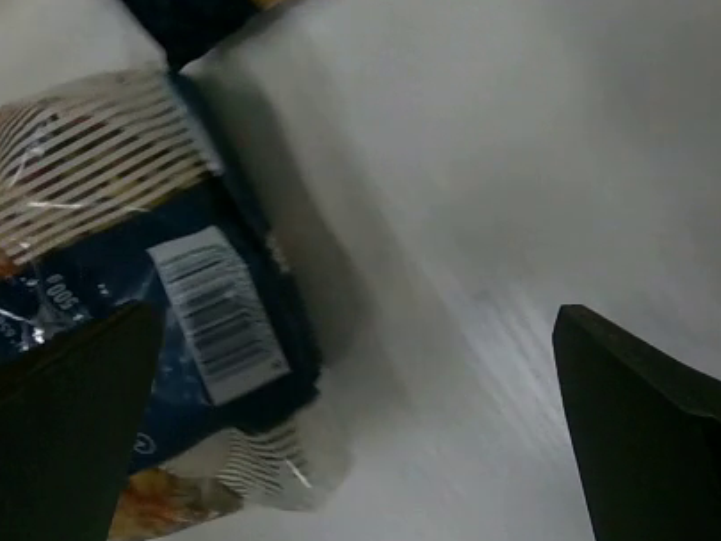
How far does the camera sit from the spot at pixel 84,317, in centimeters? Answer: 17.5 cm
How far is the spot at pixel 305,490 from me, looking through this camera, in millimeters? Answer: 207 mm
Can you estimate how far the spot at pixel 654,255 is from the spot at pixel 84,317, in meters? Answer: 0.146 m
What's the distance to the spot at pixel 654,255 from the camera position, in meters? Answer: 0.181 m
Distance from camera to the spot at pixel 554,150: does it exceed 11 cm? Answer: yes
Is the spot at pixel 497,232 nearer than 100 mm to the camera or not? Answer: no
